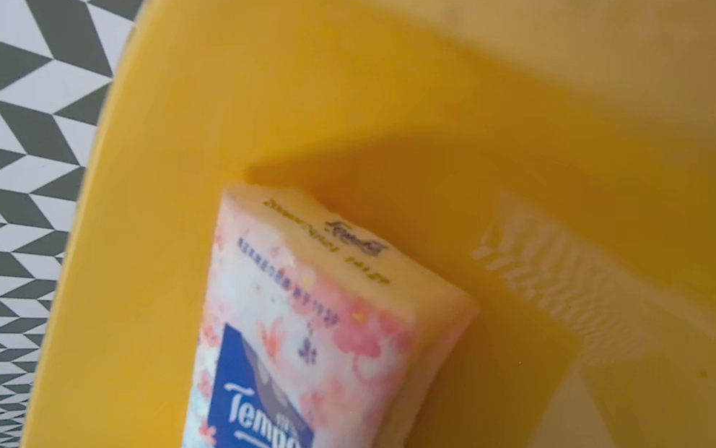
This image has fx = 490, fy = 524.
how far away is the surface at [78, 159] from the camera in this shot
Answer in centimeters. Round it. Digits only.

21

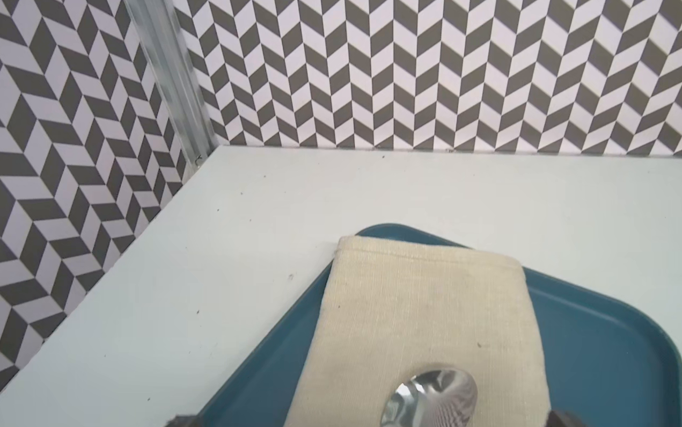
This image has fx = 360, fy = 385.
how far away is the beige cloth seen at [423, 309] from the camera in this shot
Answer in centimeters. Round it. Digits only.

24

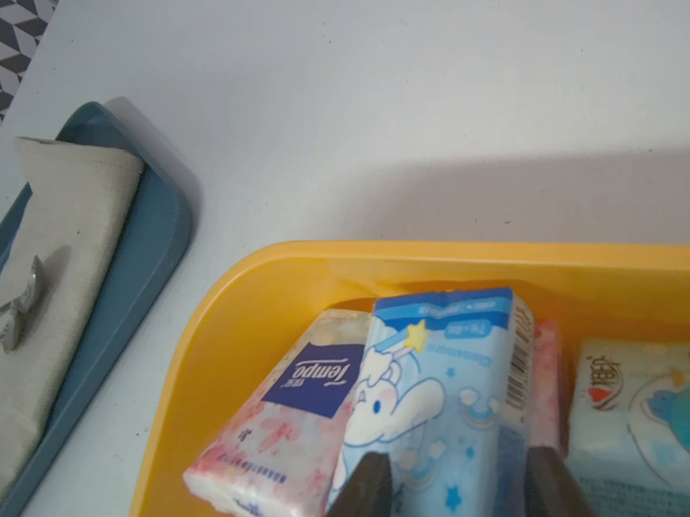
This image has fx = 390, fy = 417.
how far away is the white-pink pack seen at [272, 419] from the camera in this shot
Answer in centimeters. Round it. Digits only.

13

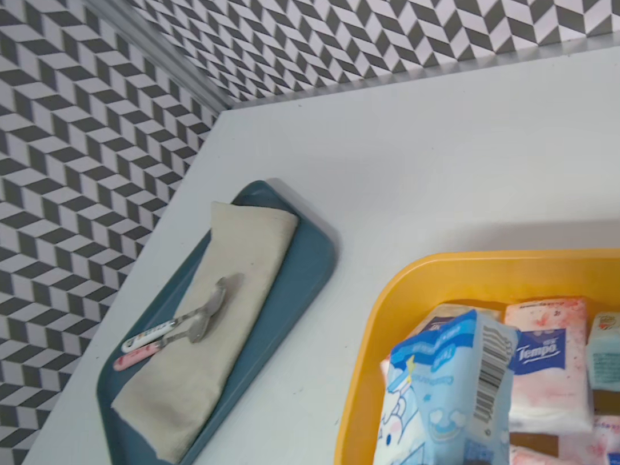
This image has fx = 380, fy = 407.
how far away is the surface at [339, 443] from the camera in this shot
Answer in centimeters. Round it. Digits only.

23

